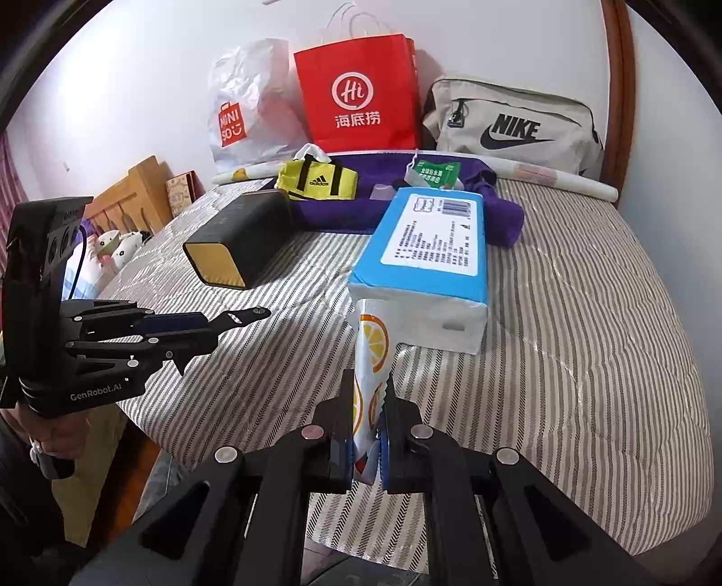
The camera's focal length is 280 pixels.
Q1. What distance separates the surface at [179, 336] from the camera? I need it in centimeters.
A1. I'd estimate 15.1 cm.

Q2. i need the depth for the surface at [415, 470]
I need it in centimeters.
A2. Close to 6.6 cm.

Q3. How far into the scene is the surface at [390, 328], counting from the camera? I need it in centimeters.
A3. I'd say 9.5 cm.

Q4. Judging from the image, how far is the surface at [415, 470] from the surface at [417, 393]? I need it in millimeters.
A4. Around 116 mm.

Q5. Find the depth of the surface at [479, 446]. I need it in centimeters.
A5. Its depth is about 14.8 cm.

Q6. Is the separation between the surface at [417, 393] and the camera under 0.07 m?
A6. No

